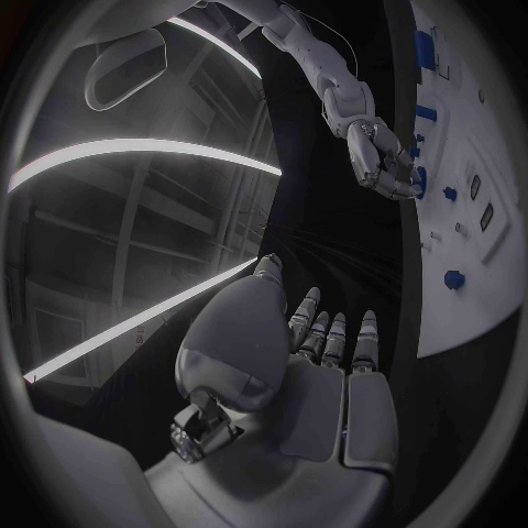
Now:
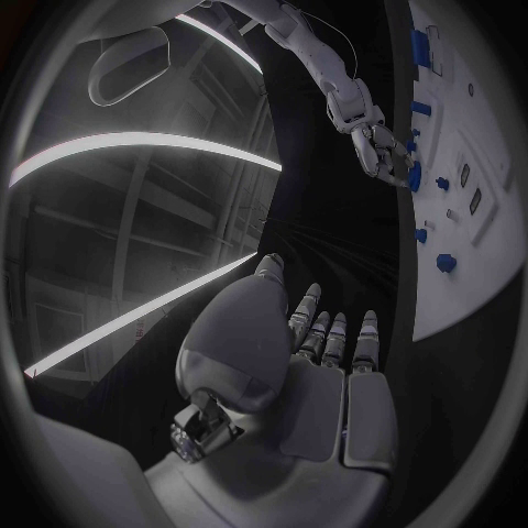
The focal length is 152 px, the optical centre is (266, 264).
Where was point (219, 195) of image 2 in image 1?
[219, 200]
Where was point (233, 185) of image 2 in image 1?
[233, 190]
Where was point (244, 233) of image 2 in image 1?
[245, 238]
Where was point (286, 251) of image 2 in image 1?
[287, 257]
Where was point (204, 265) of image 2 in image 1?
[204, 271]
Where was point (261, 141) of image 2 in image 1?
[260, 146]
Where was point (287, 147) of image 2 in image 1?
[287, 152]
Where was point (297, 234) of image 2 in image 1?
[298, 239]
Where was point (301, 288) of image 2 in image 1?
[302, 291]
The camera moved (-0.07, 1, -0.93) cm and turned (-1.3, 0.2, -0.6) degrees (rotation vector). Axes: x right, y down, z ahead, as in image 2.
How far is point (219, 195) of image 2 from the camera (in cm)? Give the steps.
In image 1: (219, 200)
Lens distortion: too large to triangulate
Depth ~ 263.1 cm
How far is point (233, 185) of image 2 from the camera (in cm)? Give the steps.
In image 1: (233, 190)
Lens distortion: too large to triangulate
Depth ~ 244.7 cm
